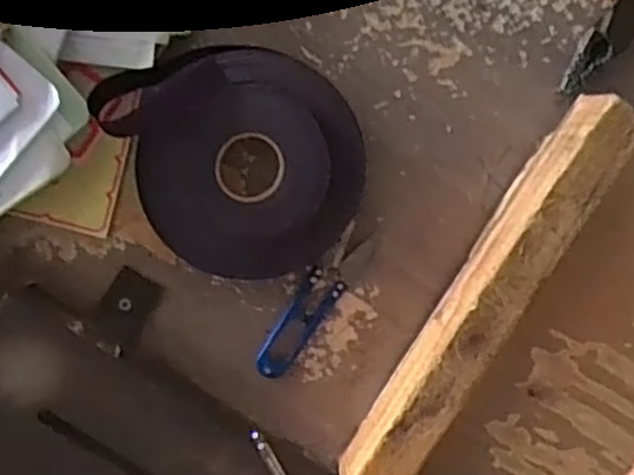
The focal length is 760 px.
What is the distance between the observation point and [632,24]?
480 mm

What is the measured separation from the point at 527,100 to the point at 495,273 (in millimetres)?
126

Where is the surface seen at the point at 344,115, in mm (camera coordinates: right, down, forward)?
(16, -75, 467)

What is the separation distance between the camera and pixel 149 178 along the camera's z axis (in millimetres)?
460

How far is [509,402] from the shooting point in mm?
502

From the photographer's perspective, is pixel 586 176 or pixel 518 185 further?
pixel 518 185

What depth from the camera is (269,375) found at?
49.3 centimetres

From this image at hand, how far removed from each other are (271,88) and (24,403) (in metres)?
0.24

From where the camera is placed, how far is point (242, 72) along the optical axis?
456 mm

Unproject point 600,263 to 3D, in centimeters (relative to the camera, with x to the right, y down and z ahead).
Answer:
(18.3, 1.7, 49.8)

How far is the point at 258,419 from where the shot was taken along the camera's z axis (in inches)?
20.05

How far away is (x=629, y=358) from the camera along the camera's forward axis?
0.50 meters

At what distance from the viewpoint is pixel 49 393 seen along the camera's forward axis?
44.1cm

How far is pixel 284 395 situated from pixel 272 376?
2.0cm

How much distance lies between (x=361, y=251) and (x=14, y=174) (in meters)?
0.22

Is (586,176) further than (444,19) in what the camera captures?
No

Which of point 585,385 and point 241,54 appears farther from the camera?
point 585,385

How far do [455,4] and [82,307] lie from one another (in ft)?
1.00

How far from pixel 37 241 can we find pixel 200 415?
0.15 m

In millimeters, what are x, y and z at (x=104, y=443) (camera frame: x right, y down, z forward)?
(-127, 123, 450)

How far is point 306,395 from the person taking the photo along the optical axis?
1.659 ft
